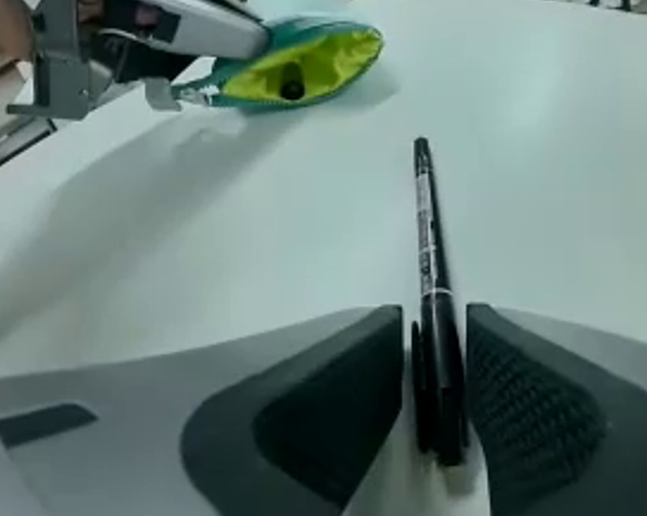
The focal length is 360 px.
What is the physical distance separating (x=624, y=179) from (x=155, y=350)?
0.216 metres

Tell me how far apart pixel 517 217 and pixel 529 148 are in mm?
49

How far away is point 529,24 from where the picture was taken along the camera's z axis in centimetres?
25.0

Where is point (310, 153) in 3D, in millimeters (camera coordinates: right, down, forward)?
(-9, -60, 208)

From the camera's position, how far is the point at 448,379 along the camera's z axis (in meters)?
0.108

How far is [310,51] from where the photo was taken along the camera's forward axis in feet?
0.763

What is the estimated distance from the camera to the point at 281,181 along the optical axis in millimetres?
199

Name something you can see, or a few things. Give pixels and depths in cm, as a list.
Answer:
- pen (426, 236): 14.3 cm
- pouch (291, 65): 23.9 cm

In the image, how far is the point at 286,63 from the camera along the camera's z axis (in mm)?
237

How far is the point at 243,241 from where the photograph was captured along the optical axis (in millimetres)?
179

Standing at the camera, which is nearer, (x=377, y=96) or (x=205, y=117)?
(x=377, y=96)

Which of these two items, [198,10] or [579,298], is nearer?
[579,298]

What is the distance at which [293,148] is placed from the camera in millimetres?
216

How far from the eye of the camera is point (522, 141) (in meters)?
0.162

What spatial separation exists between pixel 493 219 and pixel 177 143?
22.8 cm

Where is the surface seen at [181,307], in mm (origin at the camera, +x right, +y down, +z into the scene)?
(-60, 23, 164)

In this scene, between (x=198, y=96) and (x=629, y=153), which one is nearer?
(x=629, y=153)

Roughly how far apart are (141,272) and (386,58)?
0.784 ft
